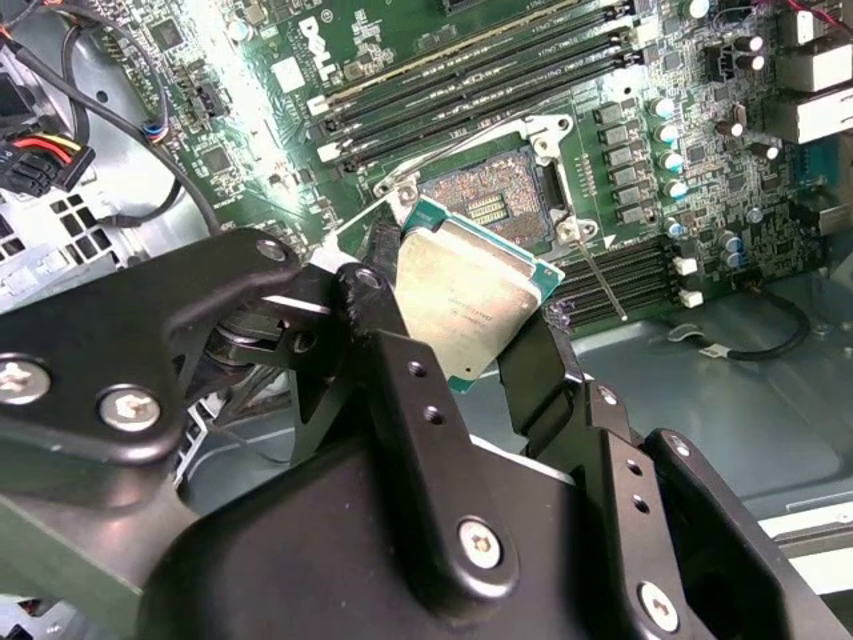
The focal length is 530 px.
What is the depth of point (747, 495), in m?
0.193
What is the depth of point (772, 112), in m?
0.241
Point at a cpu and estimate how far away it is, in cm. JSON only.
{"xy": [467, 300], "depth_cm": 14.8}
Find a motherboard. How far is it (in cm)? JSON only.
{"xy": [693, 175], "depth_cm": 26.2}
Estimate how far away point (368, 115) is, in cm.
25.3
